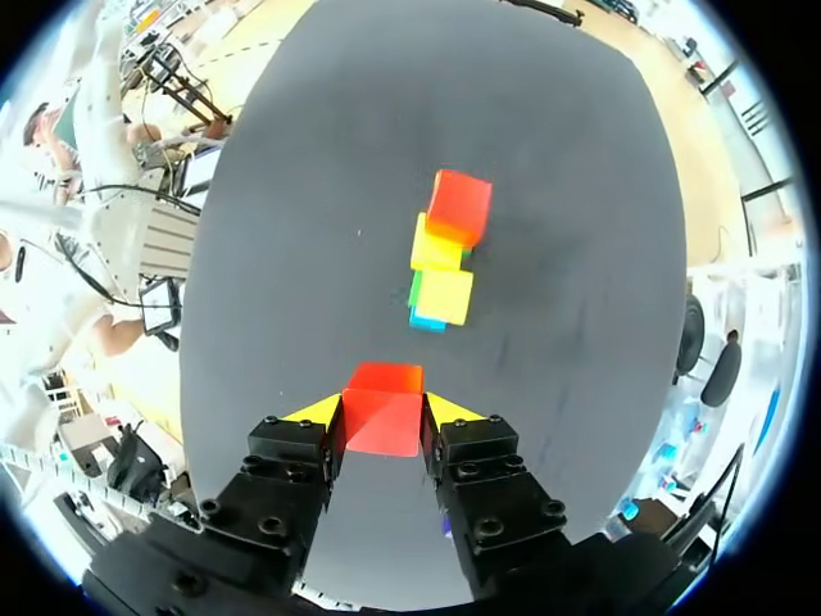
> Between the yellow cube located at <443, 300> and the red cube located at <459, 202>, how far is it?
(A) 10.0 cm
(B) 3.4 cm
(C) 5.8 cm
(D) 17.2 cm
C
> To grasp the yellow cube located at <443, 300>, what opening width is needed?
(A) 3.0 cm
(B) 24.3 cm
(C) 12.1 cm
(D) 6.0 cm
A
